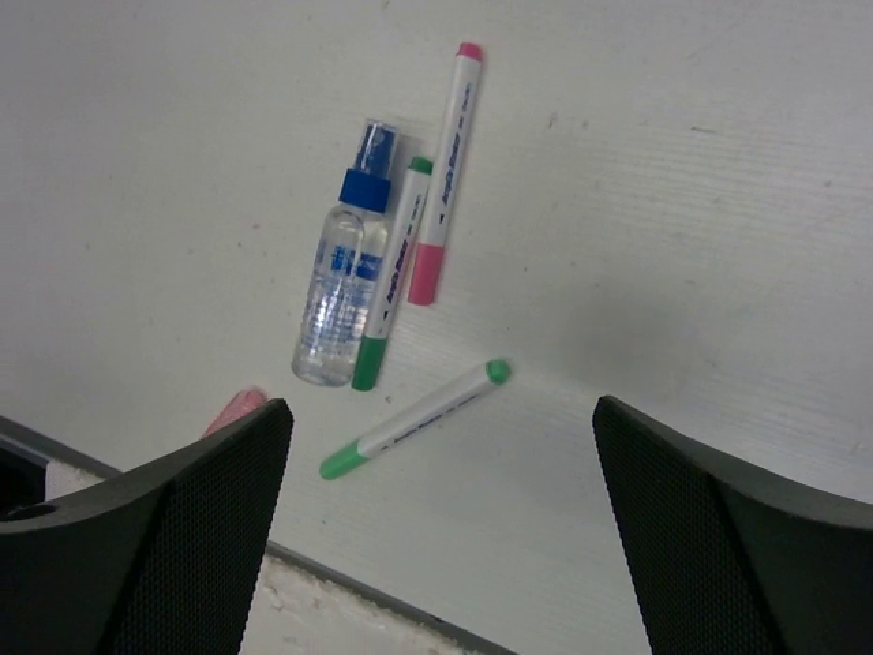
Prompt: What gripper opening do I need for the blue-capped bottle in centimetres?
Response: 3.2 centimetres

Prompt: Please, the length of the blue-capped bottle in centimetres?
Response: 12.9 centimetres

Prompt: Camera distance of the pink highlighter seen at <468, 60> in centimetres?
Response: 24.1 centimetres

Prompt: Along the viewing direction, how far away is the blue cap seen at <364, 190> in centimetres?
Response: 25.0 centimetres

